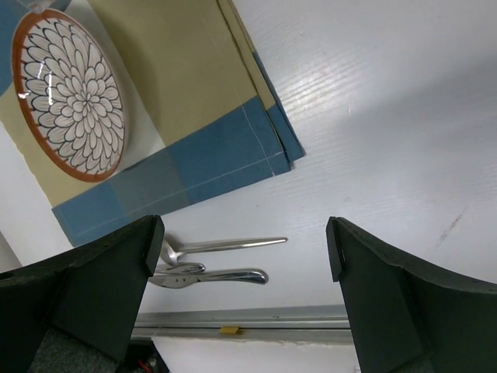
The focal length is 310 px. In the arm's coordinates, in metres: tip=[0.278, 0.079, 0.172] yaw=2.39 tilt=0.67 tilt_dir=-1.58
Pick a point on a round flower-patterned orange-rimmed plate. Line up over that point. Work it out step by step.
Round flower-patterned orange-rimmed plate: at (64, 81)
Spot straight below the gripper: (332, 147)
Error right in the picture ≈ -0.356 m
Error up in the picture ≈ 0.047 m
Picture right, in the arm's axes = (cos(yaw), sin(yaw)) = (cos(2.39), sin(2.39)) = (-0.731, 0.683)
Picture up, in the arm's axes = (-sin(yaw), cos(yaw)) = (-0.683, -0.731)
Move = error right × picture right + error up × picture up = -0.356 × (-0.731, 0.683) + 0.047 × (-0.683, -0.731) = (0.228, -0.278) m
Target = tip + move = (0.278, 0.079) + (0.228, -0.278) = (0.506, -0.199) m
Distance to move = √(0.228² + (-0.278)²) = 0.360 m
Lined up before moving (within 0.02 m)? 0.360 ≥ 0.02, so no
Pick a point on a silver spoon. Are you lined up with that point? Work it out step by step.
Silver spoon: at (169, 256)
Spot straight below the gripper: (332, 147)
Error right in the picture ≈ -0.215 m
Error up in the picture ≈ -0.187 m
Picture right, in the arm's axes = (cos(yaw), sin(yaw)) = (cos(2.39), sin(2.39)) = (-0.731, 0.683)
Picture up, in the arm's axes = (-sin(yaw), cos(yaw)) = (-0.683, -0.731)
Move = error right × picture right + error up × picture up = -0.215 × (-0.731, 0.683) + (-0.187) × (-0.683, -0.731) = (0.285, -0.010) m
Target = tip + move = (0.278, 0.079) + (0.285, -0.010) = (0.563, 0.069) m
Distance to move = √(0.285² + (-0.010)²) = 0.285 m
Lined up (within 0.02 m)? 0.285 ≥ 0.02, so no
